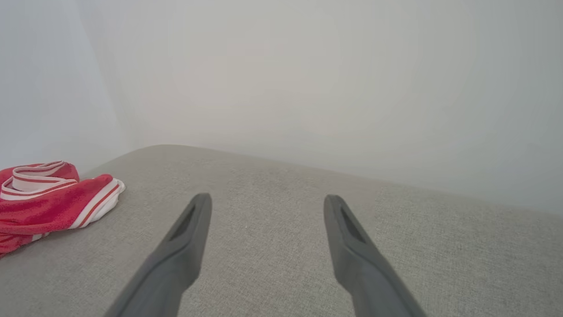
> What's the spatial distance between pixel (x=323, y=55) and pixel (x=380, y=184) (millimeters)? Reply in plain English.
Straight line: 245 mm.
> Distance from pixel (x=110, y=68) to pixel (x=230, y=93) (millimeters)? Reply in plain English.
They're about 435 mm apart.
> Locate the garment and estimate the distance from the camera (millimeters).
(x=22, y=212), 310 mm
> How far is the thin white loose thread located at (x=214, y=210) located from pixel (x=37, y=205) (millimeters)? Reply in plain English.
The camera can't see the thin white loose thread from here.
